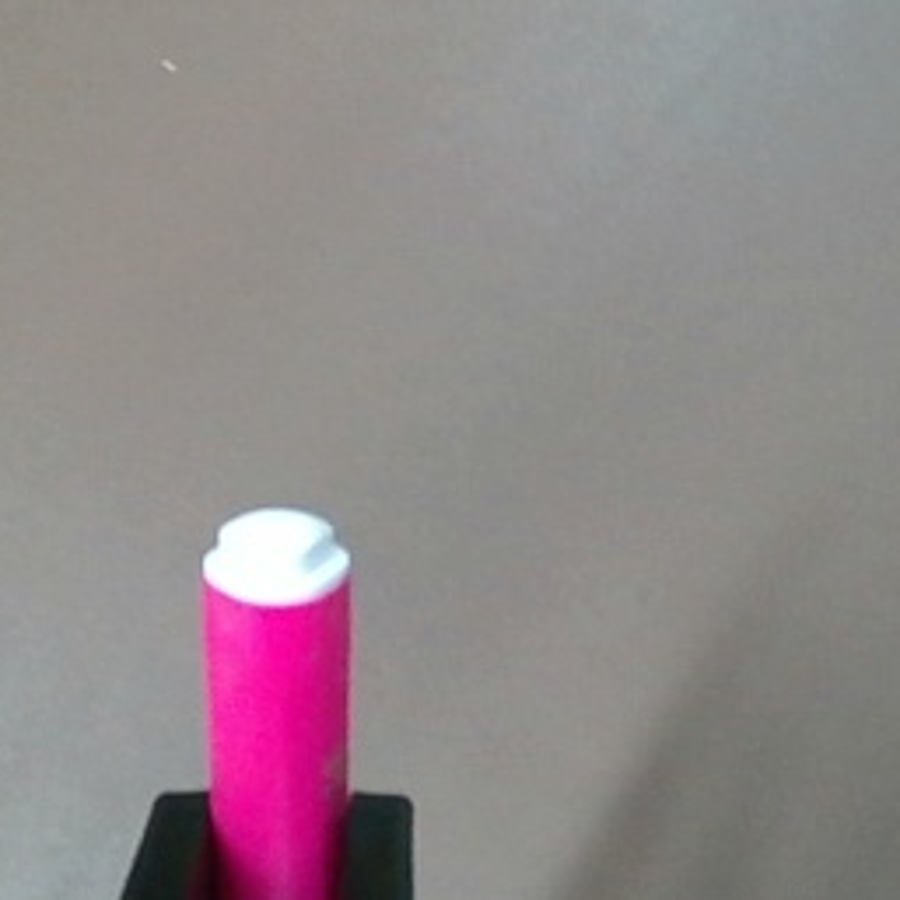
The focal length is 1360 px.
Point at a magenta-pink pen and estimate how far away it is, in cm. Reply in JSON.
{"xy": [278, 572], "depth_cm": 13.3}
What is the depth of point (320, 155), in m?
0.455
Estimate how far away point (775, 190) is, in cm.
44.6
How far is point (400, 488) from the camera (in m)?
0.415
